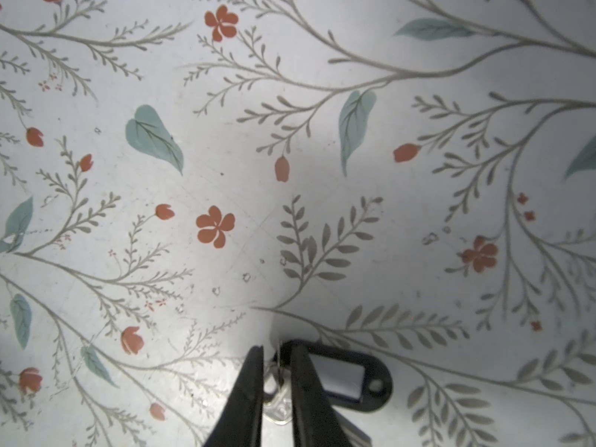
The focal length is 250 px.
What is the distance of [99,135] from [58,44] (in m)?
0.044

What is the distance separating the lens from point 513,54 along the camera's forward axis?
103 millimetres

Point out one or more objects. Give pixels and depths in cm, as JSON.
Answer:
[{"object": "black oval key", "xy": [344, 377], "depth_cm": 10.5}]

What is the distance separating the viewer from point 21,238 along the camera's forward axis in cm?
10.6

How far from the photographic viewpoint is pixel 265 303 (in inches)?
4.18

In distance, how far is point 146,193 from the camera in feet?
0.344

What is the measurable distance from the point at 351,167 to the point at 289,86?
0.134 feet

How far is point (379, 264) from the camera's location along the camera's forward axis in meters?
0.106

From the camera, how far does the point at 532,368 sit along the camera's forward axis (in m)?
0.107

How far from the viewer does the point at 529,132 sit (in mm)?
104

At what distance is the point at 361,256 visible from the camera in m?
0.106

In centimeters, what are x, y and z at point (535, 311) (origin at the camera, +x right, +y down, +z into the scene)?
(9.1, 3.2, 10.6)

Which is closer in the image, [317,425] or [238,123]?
[317,425]

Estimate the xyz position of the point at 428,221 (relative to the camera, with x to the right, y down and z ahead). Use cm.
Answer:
(5.2, -0.1, 10.5)

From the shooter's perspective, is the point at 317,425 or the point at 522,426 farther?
the point at 522,426

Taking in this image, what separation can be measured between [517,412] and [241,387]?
111 millimetres

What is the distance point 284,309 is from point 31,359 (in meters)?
0.119
